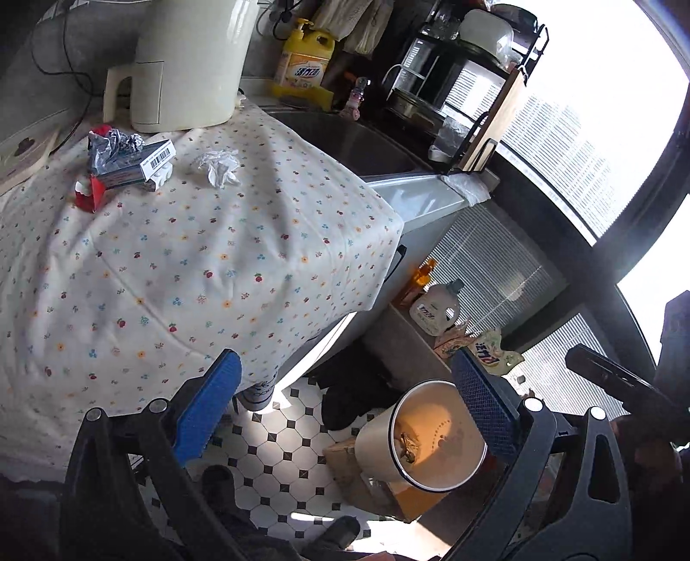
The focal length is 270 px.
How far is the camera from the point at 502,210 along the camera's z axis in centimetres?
71.0

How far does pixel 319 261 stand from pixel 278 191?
0.337 ft

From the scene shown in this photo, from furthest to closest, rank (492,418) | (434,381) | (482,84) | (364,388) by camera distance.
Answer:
(364,388) → (482,84) → (434,381) → (492,418)

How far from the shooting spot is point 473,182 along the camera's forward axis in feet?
2.11

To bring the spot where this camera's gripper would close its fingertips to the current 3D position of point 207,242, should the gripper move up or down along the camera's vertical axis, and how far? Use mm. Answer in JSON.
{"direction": "up", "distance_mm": 67}

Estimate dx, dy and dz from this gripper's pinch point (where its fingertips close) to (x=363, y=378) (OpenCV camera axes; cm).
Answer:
(8.8, 43.3, 102.7)

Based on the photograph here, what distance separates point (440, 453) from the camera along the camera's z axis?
1.718 ft

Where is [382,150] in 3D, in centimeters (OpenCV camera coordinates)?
(9.8, -32.4, 62.7)

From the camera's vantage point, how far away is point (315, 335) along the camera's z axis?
0.40m

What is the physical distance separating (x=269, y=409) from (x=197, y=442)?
3.402 feet

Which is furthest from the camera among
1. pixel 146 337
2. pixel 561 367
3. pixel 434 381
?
pixel 561 367

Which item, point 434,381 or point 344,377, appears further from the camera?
point 344,377

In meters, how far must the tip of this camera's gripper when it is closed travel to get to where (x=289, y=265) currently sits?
0.14

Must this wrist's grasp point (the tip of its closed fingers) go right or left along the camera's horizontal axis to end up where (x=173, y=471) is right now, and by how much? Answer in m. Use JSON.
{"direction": "left", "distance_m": 0.039}

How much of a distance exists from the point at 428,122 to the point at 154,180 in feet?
1.97

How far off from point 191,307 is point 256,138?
0.988 feet

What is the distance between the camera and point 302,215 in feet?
0.94

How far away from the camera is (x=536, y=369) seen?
766 millimetres

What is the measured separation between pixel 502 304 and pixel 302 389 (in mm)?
867

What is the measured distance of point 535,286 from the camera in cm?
70.6

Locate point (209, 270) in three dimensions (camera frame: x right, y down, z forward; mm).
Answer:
(-115, -5, 207)

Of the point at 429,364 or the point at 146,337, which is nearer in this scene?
the point at 146,337

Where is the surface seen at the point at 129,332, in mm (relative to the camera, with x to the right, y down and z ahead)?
(-163, 43, 148)

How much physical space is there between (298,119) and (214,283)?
0.55m

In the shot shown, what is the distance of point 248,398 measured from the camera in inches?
14.81

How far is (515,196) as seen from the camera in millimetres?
660

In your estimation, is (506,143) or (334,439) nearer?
(506,143)
